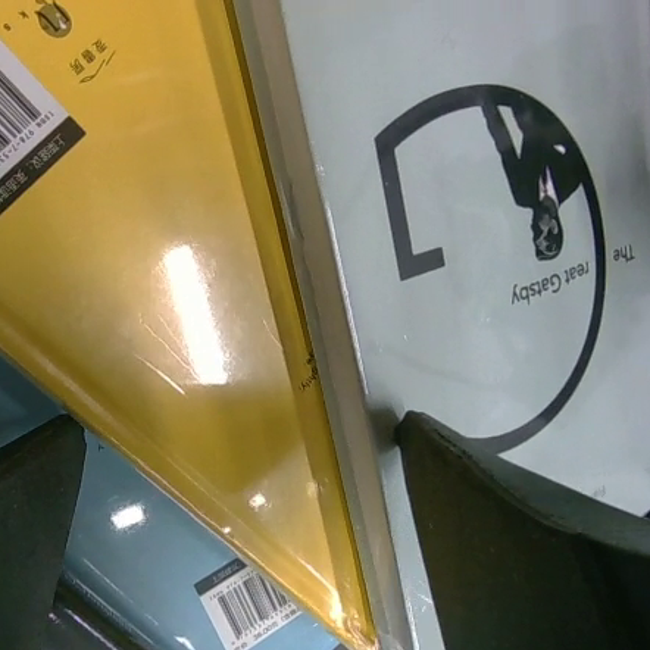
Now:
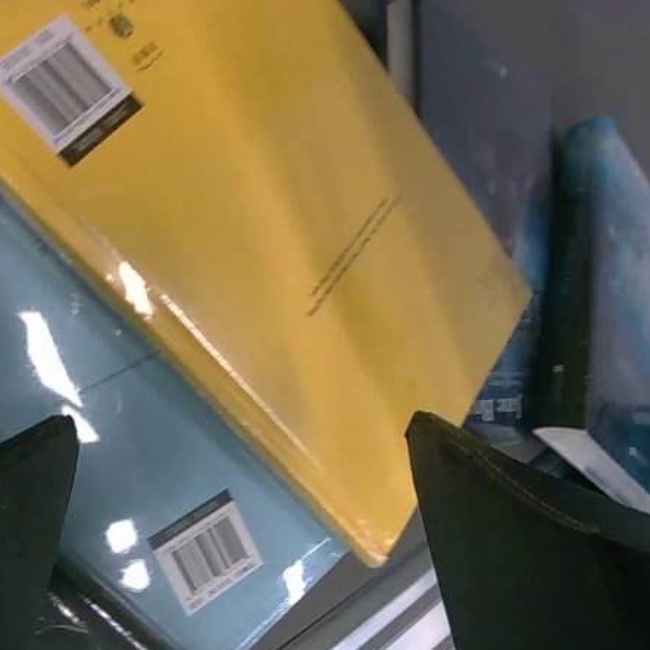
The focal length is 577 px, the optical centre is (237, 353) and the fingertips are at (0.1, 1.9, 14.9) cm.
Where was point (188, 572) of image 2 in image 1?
[235, 617]
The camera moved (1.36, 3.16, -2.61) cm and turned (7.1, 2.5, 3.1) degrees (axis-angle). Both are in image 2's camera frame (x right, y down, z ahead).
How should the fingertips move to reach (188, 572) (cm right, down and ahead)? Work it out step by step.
Match in image 1: (235, 617)
Lens distortion: small
Without the rotation = (235, 617) rotated by (-7.1, -2.5, -3.1) degrees = (226, 710)
Parallax in y = 710 - 572 = 138 px
Pixels from centre = 710 - 353 = 357 px
Depth = (focal length · move down - pixels from centre · move ahead) / parallax = (577 · 3.16 - 357 · (-2.61)) / 138 = (1823.32 - (-931.77)) / 138 = 2755.09 / 138 = 20.0 cm
Right of the camera = (x - centre x) · depth / focal length = (188 - 237) · 20.0 / 577 = -1.7 cm
Down from the camera = (y - centre y) · depth / focal length = (572 - 353) · 20.0 / 577 = 7.6 cm
Offset = (right, down, depth) - fingertips = (-1.7, 7.6, 20.0) - (0.1, 1.9, 14.9) = (-1.8, 5.7, 5.1) cm
Between the fingers? no
